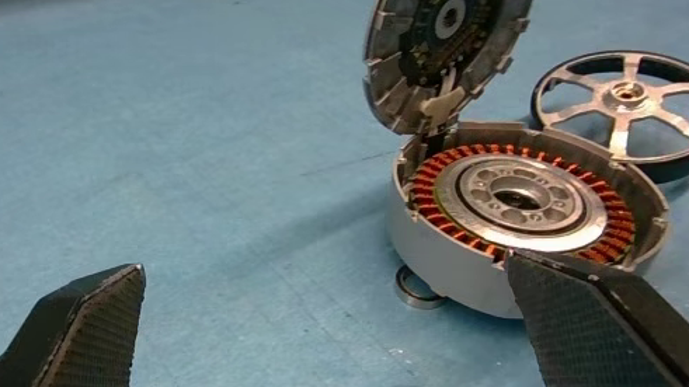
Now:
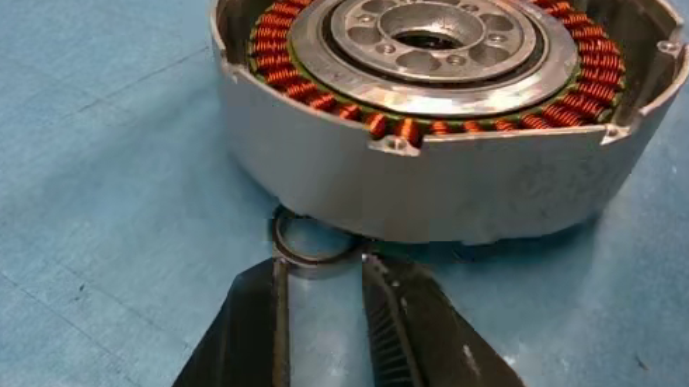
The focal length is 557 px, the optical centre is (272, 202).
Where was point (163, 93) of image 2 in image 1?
[350, 176]
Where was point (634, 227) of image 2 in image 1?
hidden
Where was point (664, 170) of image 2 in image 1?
hidden
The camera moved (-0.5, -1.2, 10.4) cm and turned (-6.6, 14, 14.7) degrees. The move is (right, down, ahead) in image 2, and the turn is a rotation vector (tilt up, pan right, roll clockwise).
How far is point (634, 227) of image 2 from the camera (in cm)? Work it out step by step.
Match in image 1: hidden, so can't triangulate
Estimated depth ≈ 11.9 cm
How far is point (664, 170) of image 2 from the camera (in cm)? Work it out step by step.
Match in image 1: hidden, so can't triangulate
Estimated depth ≈ 13.1 cm
